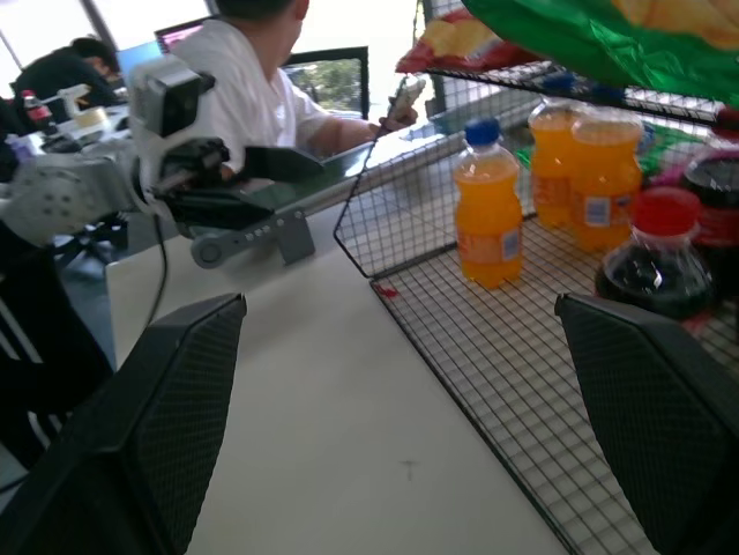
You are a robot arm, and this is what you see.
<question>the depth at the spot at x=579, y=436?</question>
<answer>approx. 29.9 centimetres</answer>
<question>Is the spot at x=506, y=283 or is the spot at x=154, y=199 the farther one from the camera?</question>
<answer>the spot at x=506, y=283</answer>
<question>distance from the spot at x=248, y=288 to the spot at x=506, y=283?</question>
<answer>approx. 28.3 centimetres</answer>
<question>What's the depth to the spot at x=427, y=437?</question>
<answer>approx. 32.1 centimetres</answer>
